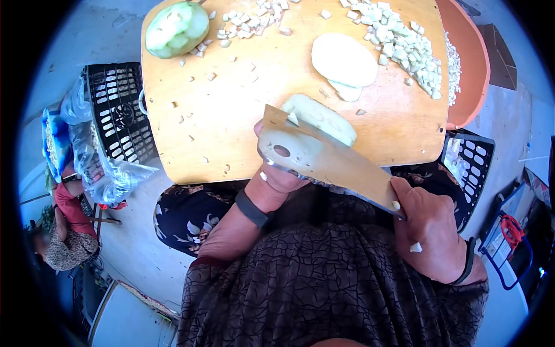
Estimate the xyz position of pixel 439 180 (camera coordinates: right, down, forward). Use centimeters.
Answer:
(27.4, 0.6, 24.6)

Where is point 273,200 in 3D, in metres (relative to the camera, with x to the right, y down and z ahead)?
(-0.027, 0.034, 0.255)

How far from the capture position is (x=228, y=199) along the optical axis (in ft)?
1.08

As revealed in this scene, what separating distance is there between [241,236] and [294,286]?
0.387ft

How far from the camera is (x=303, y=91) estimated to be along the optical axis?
0.24 m

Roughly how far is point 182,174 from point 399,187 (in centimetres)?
36.4

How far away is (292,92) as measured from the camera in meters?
0.25

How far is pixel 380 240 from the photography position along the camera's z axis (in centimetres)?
22.8

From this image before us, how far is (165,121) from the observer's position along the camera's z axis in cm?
25.4

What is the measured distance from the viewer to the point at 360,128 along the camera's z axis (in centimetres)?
27.5

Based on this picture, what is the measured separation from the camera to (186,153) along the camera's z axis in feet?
0.94

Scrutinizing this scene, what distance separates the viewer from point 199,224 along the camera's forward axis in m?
0.26

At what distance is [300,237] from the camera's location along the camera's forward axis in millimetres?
239

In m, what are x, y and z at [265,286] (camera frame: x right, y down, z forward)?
(-0.031, 0.129, 0.180)

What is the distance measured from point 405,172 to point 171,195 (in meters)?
0.46

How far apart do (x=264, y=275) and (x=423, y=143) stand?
36.6 cm
